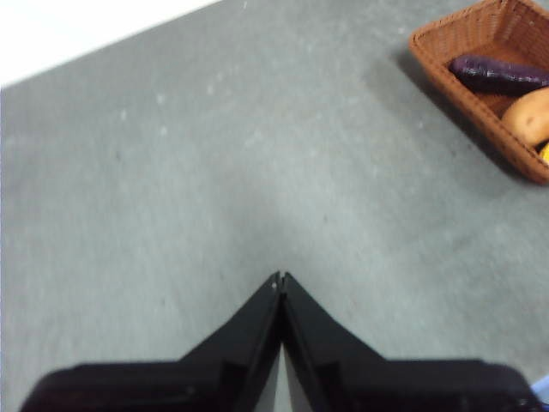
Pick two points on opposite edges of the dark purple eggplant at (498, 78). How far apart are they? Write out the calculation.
Physical size ≈ 4.0 cm
Edge pixels: (497, 93), (500, 61)
Apparent size = √((500 − 497)² + (93 − 61)²) = 32 px
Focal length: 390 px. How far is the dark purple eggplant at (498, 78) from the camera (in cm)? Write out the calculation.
Depth = focal length × physical size ÷ apparent size = 390 × 4.0 ÷ 32 = 48.8 cm
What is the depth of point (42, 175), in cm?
58.3
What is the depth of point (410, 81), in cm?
58.0
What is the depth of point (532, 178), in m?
0.456
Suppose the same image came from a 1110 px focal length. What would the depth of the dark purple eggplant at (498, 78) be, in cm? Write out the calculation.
Depth = focal length × physical size ÷ apparent size = 1110 × 4.0 ÷ 32 = 138.8 cm
